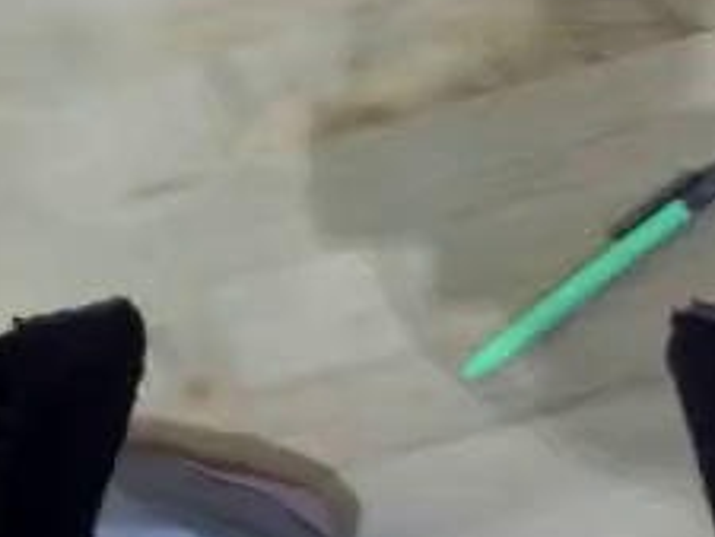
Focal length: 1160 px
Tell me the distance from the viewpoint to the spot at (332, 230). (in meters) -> approx. 0.485m
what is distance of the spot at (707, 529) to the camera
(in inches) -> approx. 19.2in
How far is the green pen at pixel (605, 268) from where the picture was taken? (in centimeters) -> approx. 47.1cm
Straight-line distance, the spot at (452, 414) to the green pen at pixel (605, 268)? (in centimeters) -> approx. 8.9cm
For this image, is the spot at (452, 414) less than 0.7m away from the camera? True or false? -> true
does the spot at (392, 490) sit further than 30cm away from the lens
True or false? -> true
